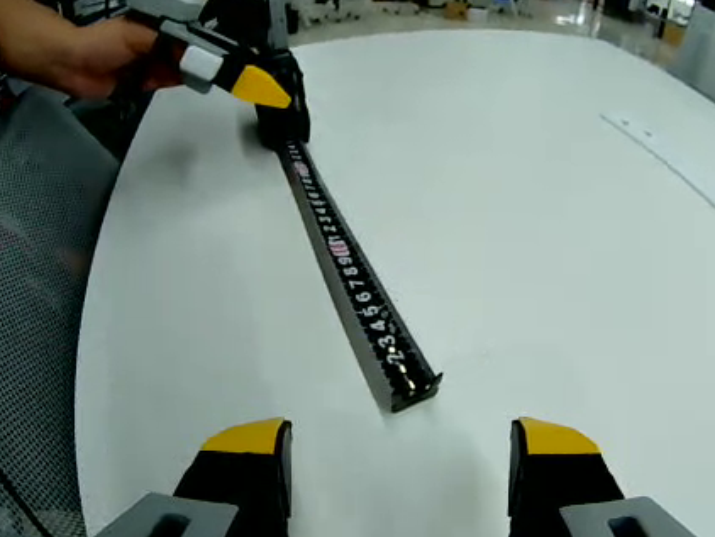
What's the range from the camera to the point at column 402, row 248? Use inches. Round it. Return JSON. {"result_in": 9}
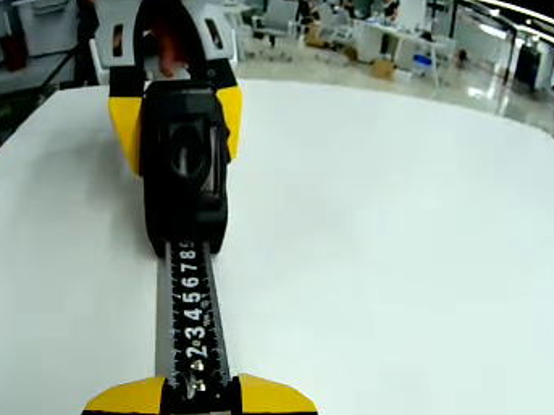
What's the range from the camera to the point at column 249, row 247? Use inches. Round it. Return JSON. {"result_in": 8}
